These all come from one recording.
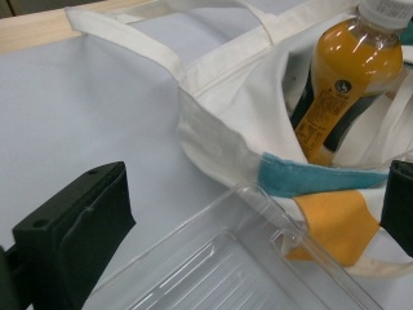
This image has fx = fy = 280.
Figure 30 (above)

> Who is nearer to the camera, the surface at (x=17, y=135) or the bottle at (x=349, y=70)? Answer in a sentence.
The bottle at (x=349, y=70) is closer to the camera.
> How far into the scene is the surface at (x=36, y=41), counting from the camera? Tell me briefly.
34.7 centimetres.
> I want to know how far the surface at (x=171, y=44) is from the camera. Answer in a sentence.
Its depth is about 36.4 centimetres.
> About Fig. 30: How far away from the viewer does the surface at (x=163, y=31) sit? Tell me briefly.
Approximately 37.7 centimetres.
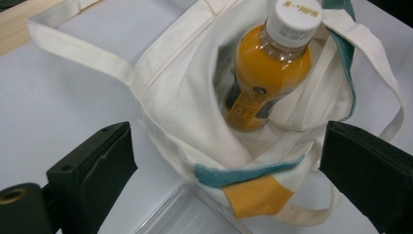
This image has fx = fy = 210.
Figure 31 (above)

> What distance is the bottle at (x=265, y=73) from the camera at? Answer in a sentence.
The camera is 15.2 centimetres from the bottle at (x=265, y=73).
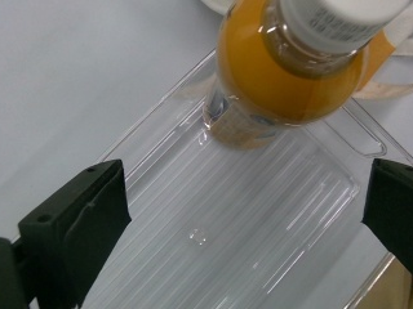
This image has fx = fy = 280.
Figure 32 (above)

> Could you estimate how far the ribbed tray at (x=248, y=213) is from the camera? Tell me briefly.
Roughly 22.6 centimetres from the viewpoint.
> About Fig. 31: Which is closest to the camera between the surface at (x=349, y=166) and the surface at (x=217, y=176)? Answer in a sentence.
The nearer one is the surface at (x=349, y=166).
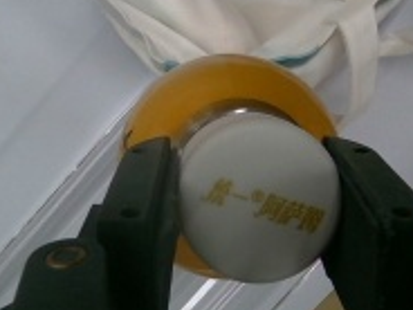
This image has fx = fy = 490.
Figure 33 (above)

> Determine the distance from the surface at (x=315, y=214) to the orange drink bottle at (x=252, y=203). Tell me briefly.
approx 1.2 centimetres
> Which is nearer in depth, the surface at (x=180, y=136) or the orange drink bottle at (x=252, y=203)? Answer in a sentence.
The orange drink bottle at (x=252, y=203) is the nearer one.
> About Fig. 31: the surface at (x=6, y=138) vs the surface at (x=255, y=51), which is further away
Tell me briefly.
The surface at (x=6, y=138), I'd say.
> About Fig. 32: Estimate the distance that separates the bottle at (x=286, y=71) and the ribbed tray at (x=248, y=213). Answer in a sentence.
They're about 15.5 centimetres apart.
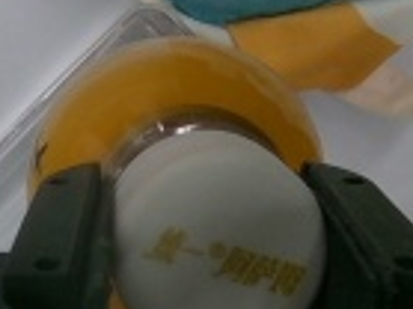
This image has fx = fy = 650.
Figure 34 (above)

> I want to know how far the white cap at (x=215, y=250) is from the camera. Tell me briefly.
Somewhere near 8.9 centimetres.
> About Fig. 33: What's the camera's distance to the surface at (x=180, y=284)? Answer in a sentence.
It's roughly 38.6 centimetres from the lens.
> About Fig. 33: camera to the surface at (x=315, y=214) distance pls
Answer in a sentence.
It's about 9.0 centimetres away.
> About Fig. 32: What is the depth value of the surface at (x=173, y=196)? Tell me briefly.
Roughly 22.4 centimetres from the viewpoint.
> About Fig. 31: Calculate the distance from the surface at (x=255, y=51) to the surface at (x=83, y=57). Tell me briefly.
Close to 16.1 centimetres.
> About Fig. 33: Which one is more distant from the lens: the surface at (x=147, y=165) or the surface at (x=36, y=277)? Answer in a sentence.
The surface at (x=147, y=165) is farther.
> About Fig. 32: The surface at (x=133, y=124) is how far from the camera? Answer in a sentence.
That's 22.8 centimetres.
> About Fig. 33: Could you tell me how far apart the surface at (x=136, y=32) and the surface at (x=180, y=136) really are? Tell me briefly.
roughly 20.5 centimetres
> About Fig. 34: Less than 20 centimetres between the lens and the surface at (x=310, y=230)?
yep
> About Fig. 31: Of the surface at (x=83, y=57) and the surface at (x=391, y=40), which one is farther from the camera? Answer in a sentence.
The surface at (x=391, y=40) lies farther out.
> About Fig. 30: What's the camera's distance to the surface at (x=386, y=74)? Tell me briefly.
About 16.8 centimetres from the camera.
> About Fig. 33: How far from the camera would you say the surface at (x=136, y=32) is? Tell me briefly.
Around 30.2 centimetres.
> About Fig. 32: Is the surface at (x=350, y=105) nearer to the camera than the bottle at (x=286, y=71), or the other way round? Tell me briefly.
Going with the bottle at (x=286, y=71).
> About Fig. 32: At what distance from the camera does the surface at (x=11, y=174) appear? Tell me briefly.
21.9 centimetres.
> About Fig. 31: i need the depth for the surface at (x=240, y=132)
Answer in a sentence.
It's about 26.9 centimetres away.
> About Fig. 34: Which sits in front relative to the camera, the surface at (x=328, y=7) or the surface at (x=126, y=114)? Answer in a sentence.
That would be the surface at (x=126, y=114).
